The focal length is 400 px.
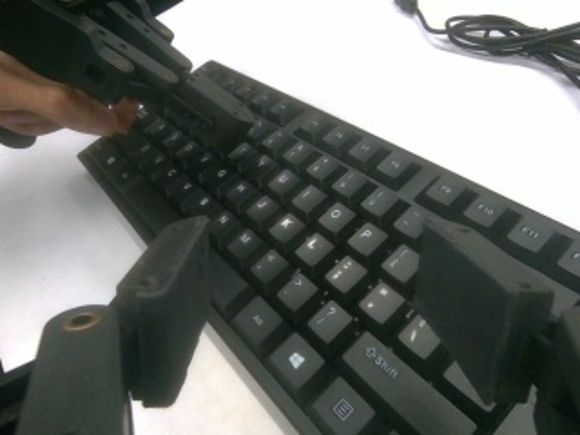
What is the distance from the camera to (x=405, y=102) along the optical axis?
0.26 metres

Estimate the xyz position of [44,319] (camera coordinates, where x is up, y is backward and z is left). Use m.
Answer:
(-0.056, -0.211, 0.135)

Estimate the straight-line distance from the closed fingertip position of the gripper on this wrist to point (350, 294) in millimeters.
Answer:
56

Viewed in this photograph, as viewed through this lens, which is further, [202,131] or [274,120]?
[274,120]

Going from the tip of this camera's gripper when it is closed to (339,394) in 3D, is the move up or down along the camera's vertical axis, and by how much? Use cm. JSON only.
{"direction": "down", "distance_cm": 5.5}

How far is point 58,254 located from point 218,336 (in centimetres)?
12.8

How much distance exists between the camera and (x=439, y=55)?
280 mm

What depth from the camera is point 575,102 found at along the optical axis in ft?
0.73

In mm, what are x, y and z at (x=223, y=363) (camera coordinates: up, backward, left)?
(-65, -173, 29)

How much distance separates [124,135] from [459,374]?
9.75 inches

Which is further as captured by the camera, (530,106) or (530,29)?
(530,29)

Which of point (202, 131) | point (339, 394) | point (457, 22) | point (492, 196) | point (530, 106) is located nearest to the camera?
point (339, 394)

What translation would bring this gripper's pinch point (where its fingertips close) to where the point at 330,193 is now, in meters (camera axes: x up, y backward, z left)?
(0.019, -0.086, -0.015)

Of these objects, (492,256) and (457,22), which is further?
(457,22)

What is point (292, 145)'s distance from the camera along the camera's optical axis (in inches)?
8.85

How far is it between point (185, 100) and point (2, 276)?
16.3cm

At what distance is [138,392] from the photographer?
69 millimetres

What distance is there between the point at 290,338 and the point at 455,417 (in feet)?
0.20

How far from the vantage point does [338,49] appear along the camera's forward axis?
31.4cm

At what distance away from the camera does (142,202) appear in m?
0.23

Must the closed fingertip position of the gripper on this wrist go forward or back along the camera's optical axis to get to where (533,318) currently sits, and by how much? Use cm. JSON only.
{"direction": "back", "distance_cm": 4.6}

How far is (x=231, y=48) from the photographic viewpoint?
35.8 centimetres

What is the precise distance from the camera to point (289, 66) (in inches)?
12.42

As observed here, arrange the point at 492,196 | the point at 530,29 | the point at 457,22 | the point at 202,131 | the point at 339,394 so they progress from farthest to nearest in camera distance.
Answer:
the point at 457,22
the point at 530,29
the point at 202,131
the point at 492,196
the point at 339,394

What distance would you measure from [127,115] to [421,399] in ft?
0.68

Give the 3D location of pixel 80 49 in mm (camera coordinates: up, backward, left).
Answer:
(72, -166, 90)
